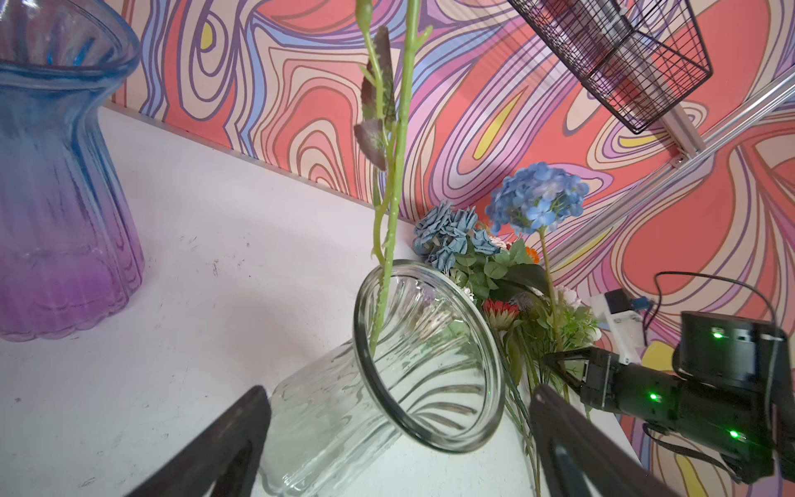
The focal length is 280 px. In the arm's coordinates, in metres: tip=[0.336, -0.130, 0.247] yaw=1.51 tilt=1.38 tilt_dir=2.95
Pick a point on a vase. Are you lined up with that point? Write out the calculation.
Vase: pixel (70, 49)
Spot straight below the gripper: below the picture
Gap right in the picture: about -0.196 m
Gap up in the picture: about 0.143 m
Picture right, in the arm's axes = (cos(yaw), sin(yaw)) = (cos(1.51), sin(1.51)) = (0.061, 0.998)
Picture up, in the arm's axes = (-sin(yaw), cos(yaw)) = (-0.998, 0.061)
Move = gap right * picture right + gap up * picture up = -0.196 * (0.061, 0.998) + 0.143 * (-0.998, 0.061) = (-0.155, -0.187) m
Target = tip + move = (0.336, -0.130) + (-0.155, -0.187) = (0.181, -0.317) m
Distance to move = sqrt((-0.155)^2 + (-0.187)^2) = 0.243 m
Lined up (within 0.02 m)? 0.243 >= 0.02, so no
